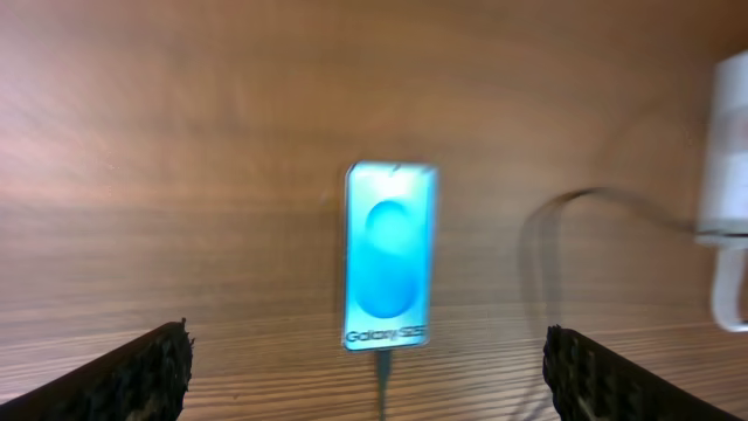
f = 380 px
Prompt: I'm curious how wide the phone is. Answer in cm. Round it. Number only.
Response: 7

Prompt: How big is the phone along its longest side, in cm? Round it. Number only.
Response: 15

